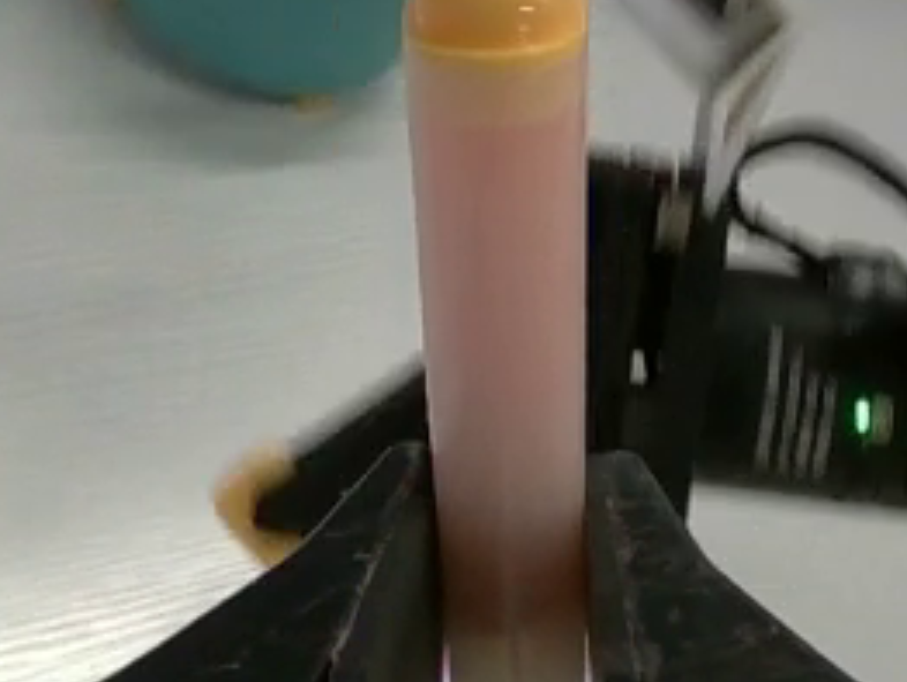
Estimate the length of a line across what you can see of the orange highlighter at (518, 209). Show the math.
Physical span ≈ 1.4 cm
Opposite edges: (417, 209), (583, 209)
Span in the image = 583 − 417 = 166 px
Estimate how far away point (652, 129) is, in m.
0.659
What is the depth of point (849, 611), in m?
0.548
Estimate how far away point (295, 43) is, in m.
0.518
